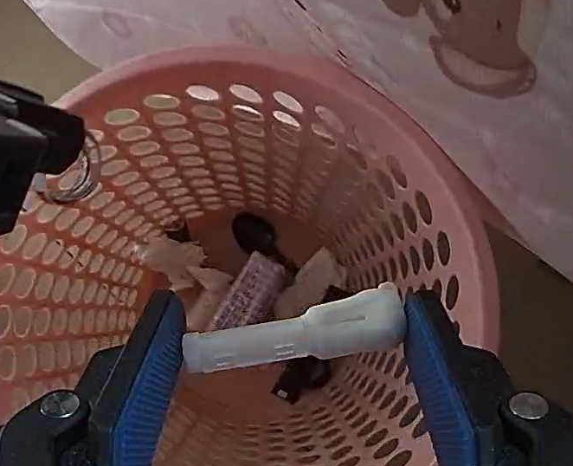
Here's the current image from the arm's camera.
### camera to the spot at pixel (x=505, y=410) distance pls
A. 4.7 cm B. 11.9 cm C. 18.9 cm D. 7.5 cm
D

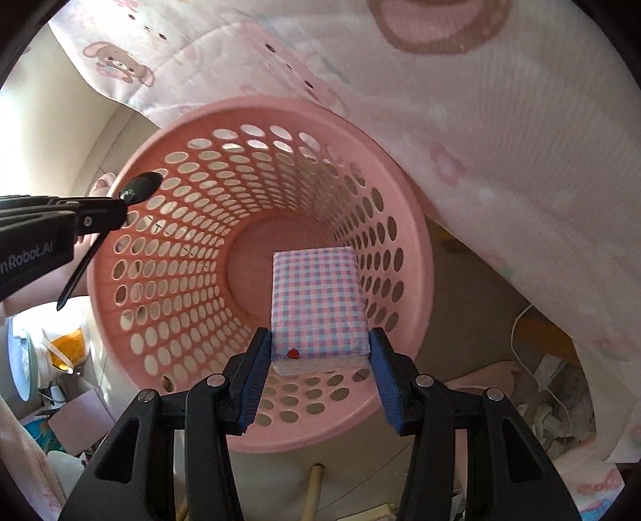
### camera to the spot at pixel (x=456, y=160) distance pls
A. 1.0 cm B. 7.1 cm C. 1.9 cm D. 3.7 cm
B

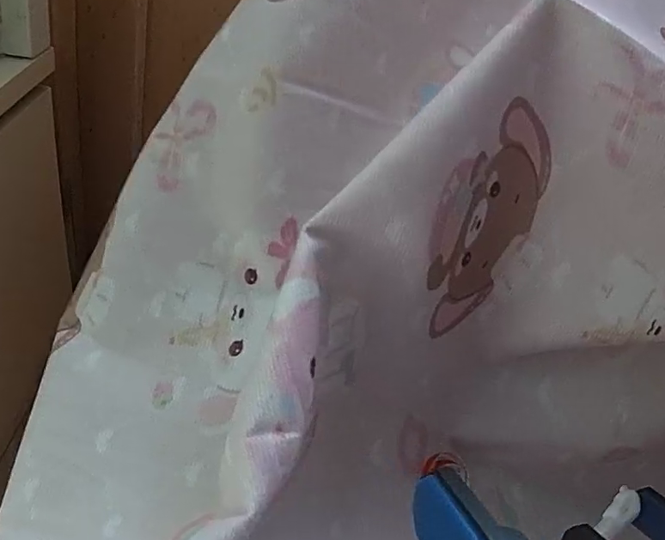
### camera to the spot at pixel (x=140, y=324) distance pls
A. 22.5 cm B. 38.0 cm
A

